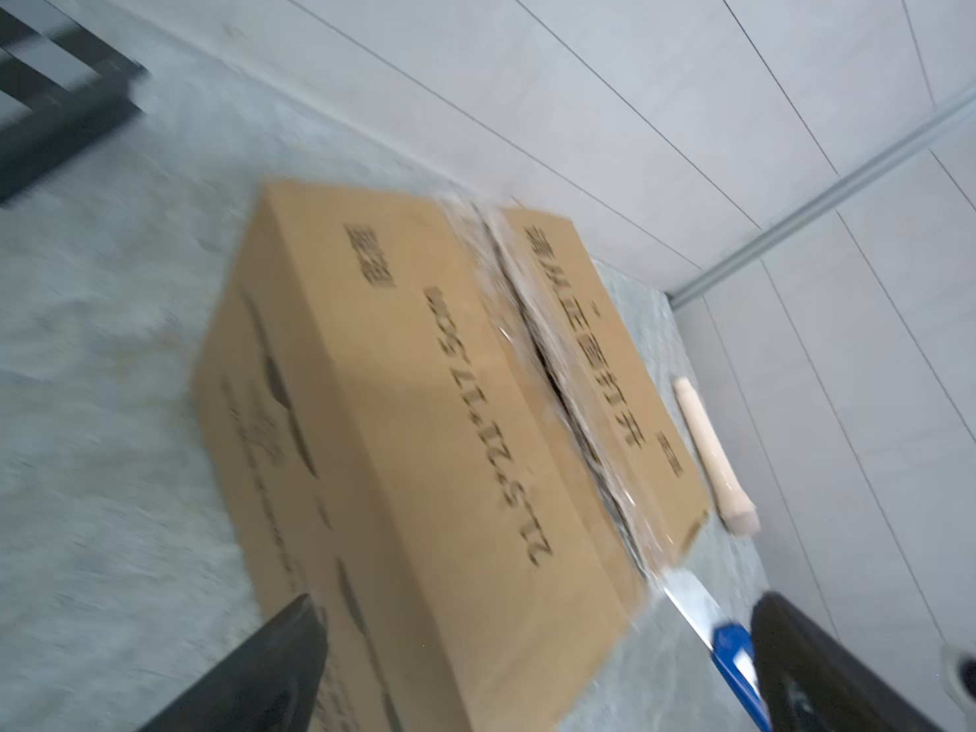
Facing the lens head-on, would the black-and-white chequered board seen at 12,56 be off to your right or left?
Answer: right
Does a rightward nudge carry the knife seen at 727,640 toward the centre or away from the centre of the image?
Answer: away from the centre
With the camera held level facing north, which way from centre lies the black-and-white chequered board seen at 12,56, west or east?
Answer: west
